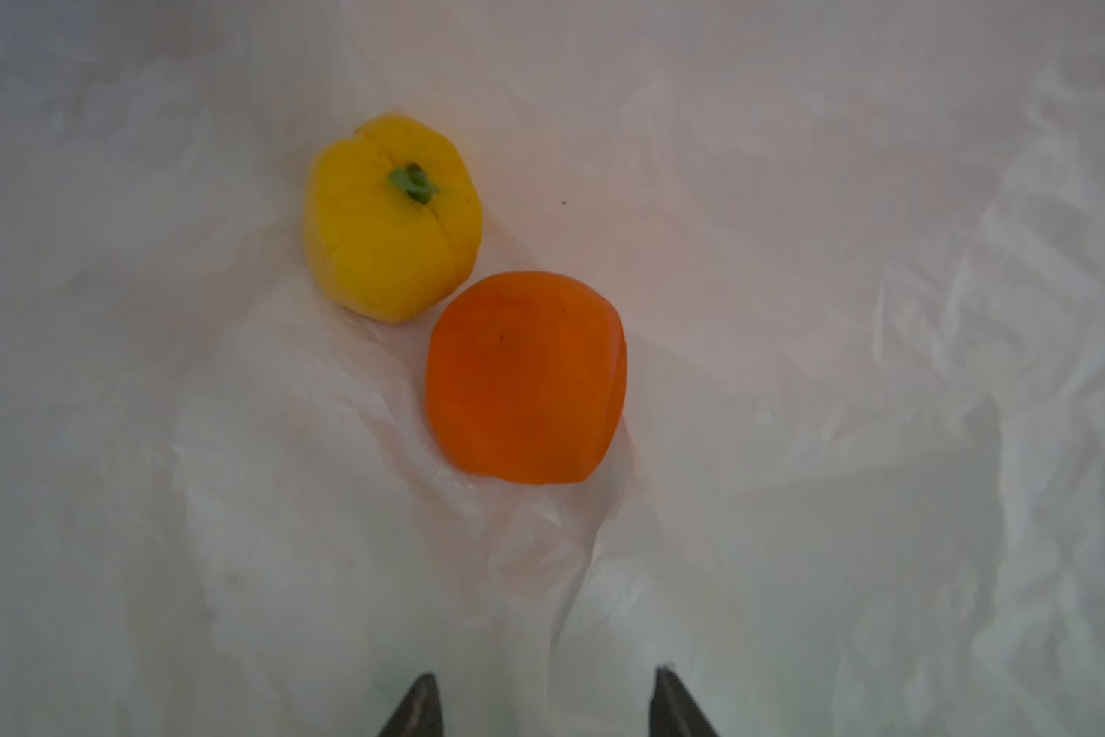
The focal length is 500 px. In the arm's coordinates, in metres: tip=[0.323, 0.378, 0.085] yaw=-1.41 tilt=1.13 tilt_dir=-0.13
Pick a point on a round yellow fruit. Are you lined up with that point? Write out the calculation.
Round yellow fruit: at (392, 205)
Spot straight below the gripper: (414, 718)
Error right in the image ≈ -0.047 m
Error up in the image ≈ 0.137 m
Image right, in the arm's axes = (cos(yaw), sin(yaw)) = (cos(-1.41), sin(-1.41)) = (0.160, -0.987)
Image up, in the arm's axes = (-sin(yaw), cos(yaw)) = (0.987, 0.160)
Move = error right · image right + error up · image up = -0.047 · (0.160, -0.987) + 0.137 · (0.987, 0.160) = (0.128, 0.068) m
New position = tip + move = (0.323, 0.378) + (0.128, 0.068) = (0.451, 0.446) m
Distance to move = √(0.128² + 0.068²) = 0.145 m
Lined up (within 0.02 m)? 0.145 ≥ 0.02, so no
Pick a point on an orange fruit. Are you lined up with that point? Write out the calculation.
Orange fruit: at (527, 343)
Spot straight below the gripper: (414, 718)
Error right in the image ≈ 0.004 m
Error up in the image ≈ 0.098 m
Image right, in the arm's axes = (cos(yaw), sin(yaw)) = (cos(-1.41), sin(-1.41)) = (0.160, -0.987)
Image up, in the arm's axes = (-sin(yaw), cos(yaw)) = (0.987, 0.160)
Move = error right · image right + error up · image up = 0.004 · (0.160, -0.987) + 0.098 · (0.987, 0.160) = (0.097, 0.012) m
New position = tip + move = (0.323, 0.378) + (0.097, 0.012) = (0.420, 0.390) m
Distance to move = √(0.097² + 0.012²) = 0.098 m
Lined up (within 0.02 m)? 0.098 ≥ 0.02, so no
